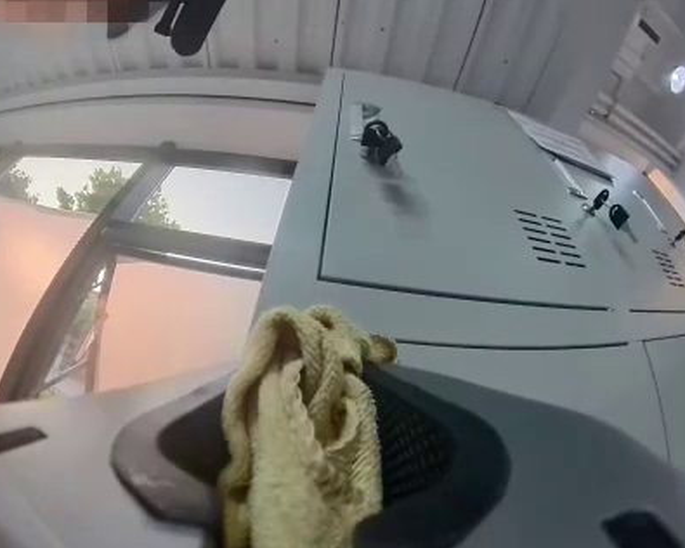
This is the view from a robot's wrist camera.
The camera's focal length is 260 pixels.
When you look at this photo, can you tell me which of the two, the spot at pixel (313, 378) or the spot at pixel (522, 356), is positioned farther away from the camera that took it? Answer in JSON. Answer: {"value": "spot at pixel (522, 356)"}
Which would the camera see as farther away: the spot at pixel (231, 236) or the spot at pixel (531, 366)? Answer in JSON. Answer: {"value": "spot at pixel (231, 236)"}
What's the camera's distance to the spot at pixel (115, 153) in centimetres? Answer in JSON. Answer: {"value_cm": 123.1}
